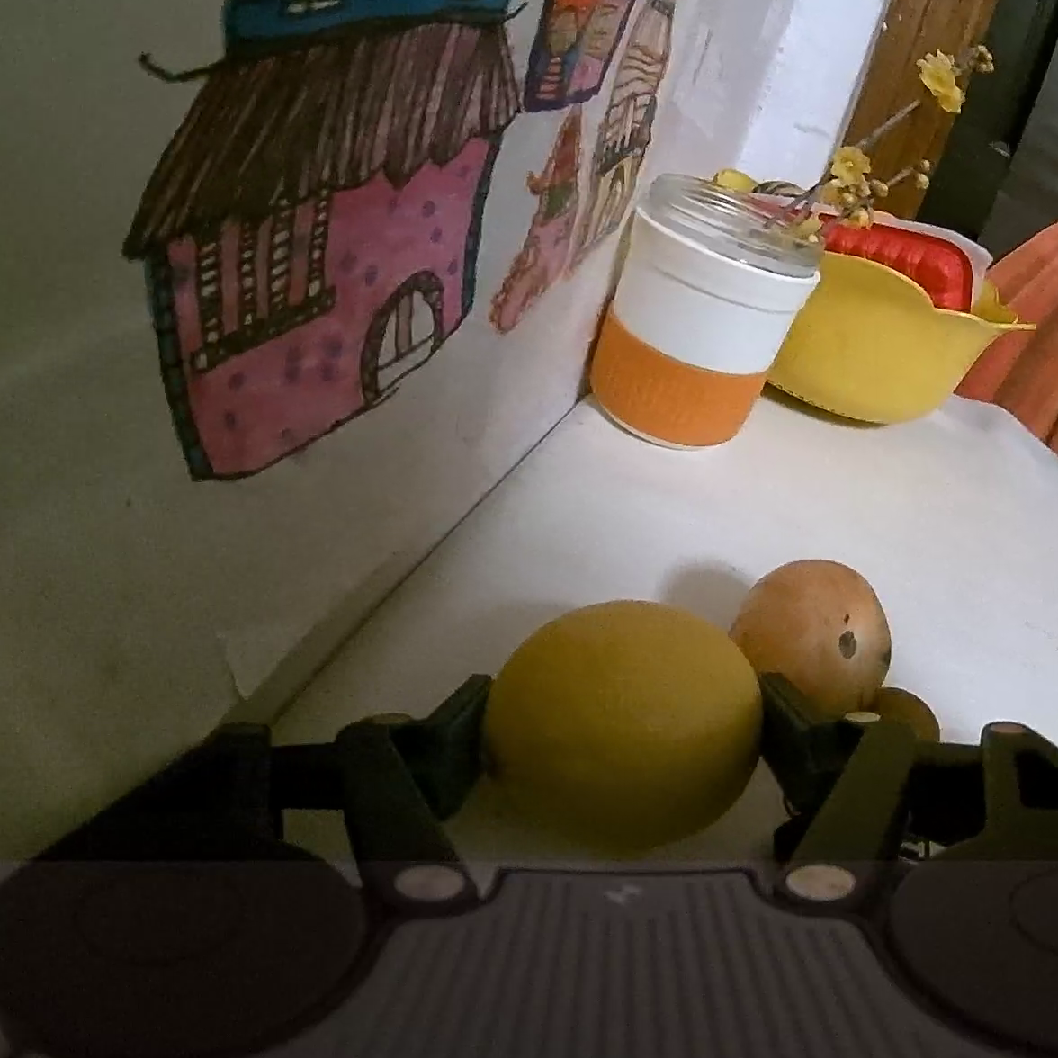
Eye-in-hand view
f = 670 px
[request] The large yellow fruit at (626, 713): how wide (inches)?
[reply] I'd put it at 2.2 inches.
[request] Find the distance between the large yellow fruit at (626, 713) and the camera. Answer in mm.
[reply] Roughly 120 millimetres.
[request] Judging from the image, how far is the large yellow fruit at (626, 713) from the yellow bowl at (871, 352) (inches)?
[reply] roughly 10.6 inches
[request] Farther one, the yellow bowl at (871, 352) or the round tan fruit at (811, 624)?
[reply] Probably the yellow bowl.
